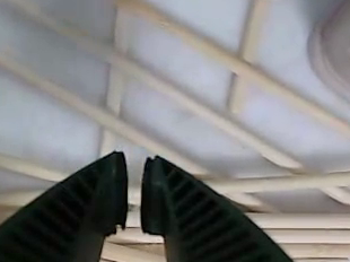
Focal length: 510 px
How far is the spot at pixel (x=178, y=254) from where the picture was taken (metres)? 0.102 metres
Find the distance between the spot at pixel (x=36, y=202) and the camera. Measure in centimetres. 11.3 centimetres
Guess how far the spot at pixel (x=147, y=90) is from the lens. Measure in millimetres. 199 millimetres
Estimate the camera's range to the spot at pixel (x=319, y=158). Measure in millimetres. 205 millimetres
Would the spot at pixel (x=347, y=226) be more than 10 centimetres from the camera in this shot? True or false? true
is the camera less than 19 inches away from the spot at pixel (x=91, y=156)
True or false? true
